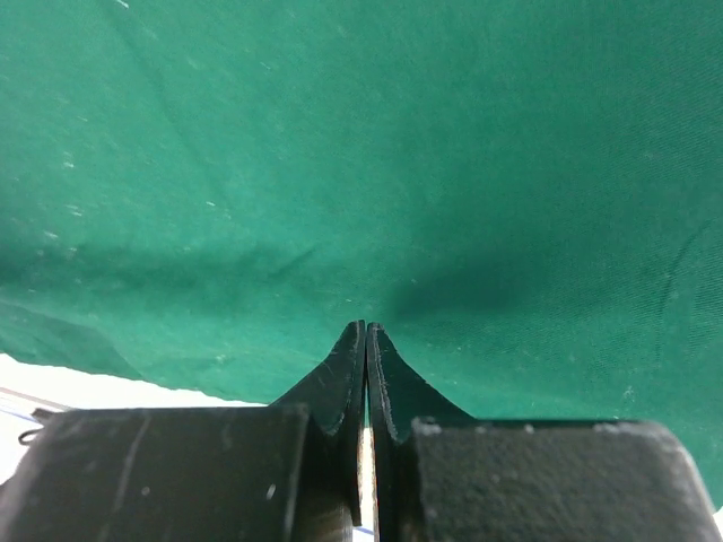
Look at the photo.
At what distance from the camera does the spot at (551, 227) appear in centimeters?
13 centimetres

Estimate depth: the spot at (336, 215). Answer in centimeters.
15 centimetres

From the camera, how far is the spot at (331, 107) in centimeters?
13 centimetres

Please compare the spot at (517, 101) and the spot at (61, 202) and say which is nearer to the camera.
the spot at (517, 101)

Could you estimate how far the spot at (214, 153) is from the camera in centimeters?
15 centimetres

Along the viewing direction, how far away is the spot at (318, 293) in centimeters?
19 centimetres

